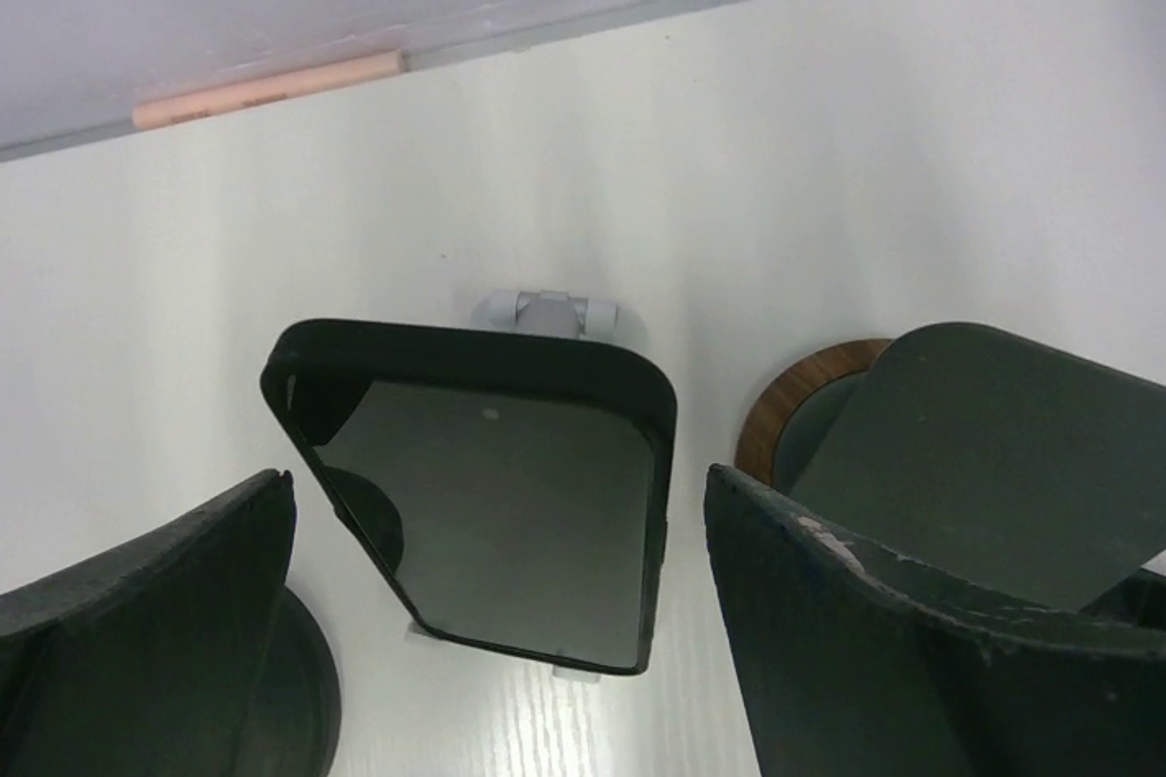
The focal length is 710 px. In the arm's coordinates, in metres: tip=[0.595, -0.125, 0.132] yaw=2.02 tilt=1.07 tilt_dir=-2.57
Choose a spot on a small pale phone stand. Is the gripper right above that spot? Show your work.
Small pale phone stand: at (544, 311)
Spot straight below the gripper: (495, 485)
Offset right in the picture ≈ -0.001 m
Offset up in the picture ≈ 0.060 m
Picture right, in the arm's axes = (cos(yaw), sin(yaw)) = (cos(2.02), sin(2.02)) = (-0.434, 0.901)
Picture up, in the arm's axes = (-sin(yaw), cos(yaw)) = (-0.901, -0.434)
Move = offset right * picture right + offset up * picture up = -0.001 * (-0.434, 0.901) + 0.060 * (-0.901, -0.434) = (-0.054, -0.027) m
New position = tip + move = (0.595, -0.125) + (-0.054, -0.027) = (0.541, -0.152) m
Distance to move = sqrt((-0.054)^2 + (-0.027)^2) = 0.060 m
Lined up (within 0.02 m)? 0.060 >= 0.02, so no
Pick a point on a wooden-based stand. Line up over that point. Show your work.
Wooden-based stand: at (784, 403)
Spot straight below the gripper: (495, 485)
Offset right in the picture ≈ 0.076 m
Offset up in the picture ≈ 0.031 m
Picture right, in the arm's axes = (cos(yaw), sin(yaw)) = (cos(2.02), sin(2.02)) = (-0.434, 0.901)
Picture up, in the arm's axes = (-sin(yaw), cos(yaw)) = (-0.901, -0.434)
Move = offset right * picture right + offset up * picture up = 0.076 * (-0.434, 0.901) + 0.031 * (-0.901, -0.434) = (-0.061, 0.055) m
New position = tip + move = (0.595, -0.125) + (-0.061, 0.055) = (0.534, -0.070) m
Distance to move = sqrt((-0.061)^2 + 0.055^2) = 0.082 m
Already lined up (within 0.02 m)? 0.082 >= 0.02, so no
